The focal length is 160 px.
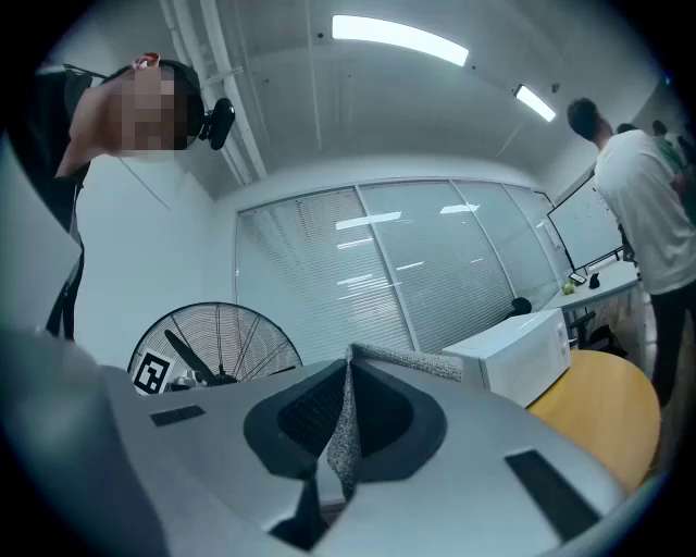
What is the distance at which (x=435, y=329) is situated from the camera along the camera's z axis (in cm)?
100.3

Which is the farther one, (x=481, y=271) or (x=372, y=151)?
(x=372, y=151)

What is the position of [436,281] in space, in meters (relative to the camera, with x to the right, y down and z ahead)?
(0.646, 0.028, 1.123)

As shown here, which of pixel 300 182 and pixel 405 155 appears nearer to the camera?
pixel 300 182

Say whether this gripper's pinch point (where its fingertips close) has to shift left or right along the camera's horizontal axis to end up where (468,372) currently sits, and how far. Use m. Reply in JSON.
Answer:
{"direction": "right", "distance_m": 0.416}

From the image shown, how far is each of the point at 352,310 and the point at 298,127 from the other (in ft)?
6.82

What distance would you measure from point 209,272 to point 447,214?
6.919ft

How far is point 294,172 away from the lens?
4.702ft

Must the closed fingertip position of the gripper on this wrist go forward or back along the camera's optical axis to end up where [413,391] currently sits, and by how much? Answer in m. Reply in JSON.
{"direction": "back", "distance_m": 0.045}

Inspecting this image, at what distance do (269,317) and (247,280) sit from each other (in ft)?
1.07

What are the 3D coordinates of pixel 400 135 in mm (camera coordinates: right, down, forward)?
(724, -1982, 1813)

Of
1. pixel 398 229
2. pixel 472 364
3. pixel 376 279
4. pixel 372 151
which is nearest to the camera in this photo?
pixel 472 364

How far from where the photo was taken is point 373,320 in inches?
40.12

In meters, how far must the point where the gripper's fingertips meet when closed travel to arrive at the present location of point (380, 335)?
0.96

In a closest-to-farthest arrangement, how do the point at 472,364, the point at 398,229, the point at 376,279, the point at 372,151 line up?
the point at 472,364 → the point at 376,279 → the point at 398,229 → the point at 372,151

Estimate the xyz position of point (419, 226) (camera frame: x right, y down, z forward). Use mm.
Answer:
(592, -426, 1287)

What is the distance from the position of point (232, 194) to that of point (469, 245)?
228.7cm

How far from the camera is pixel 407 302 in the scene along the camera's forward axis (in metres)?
1.06

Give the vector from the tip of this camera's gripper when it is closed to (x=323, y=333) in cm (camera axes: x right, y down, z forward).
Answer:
(-14.9, 29.3, 87.0)

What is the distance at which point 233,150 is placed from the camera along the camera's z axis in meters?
1.03

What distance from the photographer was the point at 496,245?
1.27 metres

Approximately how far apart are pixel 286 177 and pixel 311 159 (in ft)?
1.22

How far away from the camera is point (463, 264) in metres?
1.18

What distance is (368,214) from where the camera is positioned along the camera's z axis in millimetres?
1298

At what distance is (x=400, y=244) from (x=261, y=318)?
1.06 m

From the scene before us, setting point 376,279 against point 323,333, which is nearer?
point 323,333

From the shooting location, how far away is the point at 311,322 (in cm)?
99.6
